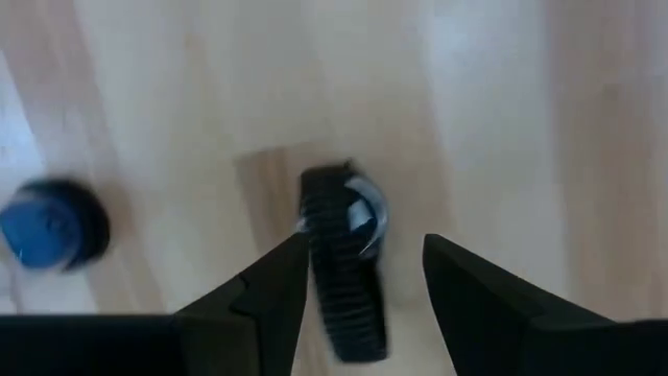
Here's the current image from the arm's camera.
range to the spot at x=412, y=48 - 13 cm
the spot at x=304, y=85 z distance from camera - 14 cm
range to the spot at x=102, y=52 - 14 cm
